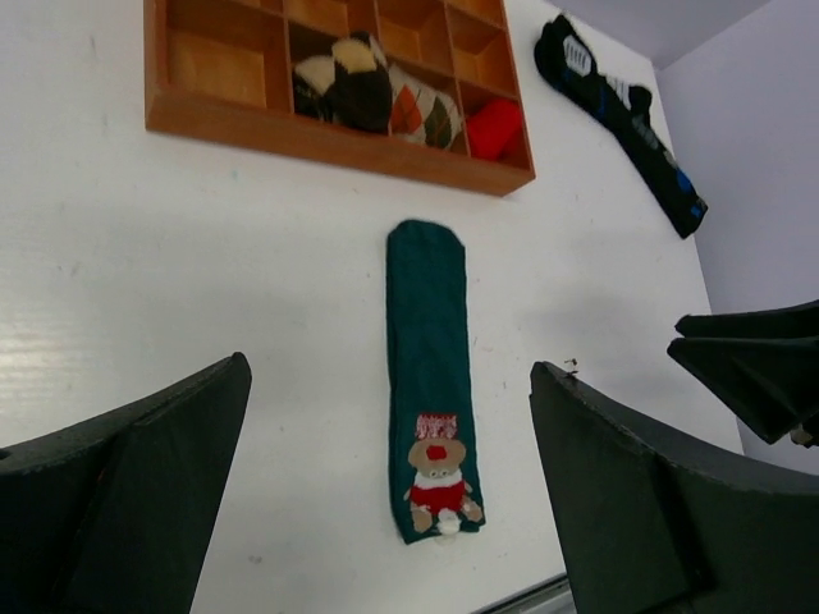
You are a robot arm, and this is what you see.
1. In photo terms, if a rope tied to the orange wooden tray at (220, 56) is pulled rightwards, does the orange wooden tray at (220, 56) move away from the centre or toward the centre? Format: JSON
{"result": "toward the centre"}
2. Scanning sideways across the image, starting from which edge, right or left, would the orange wooden tray at (220, 56) turn up sooner? Format: JSON
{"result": "left"}
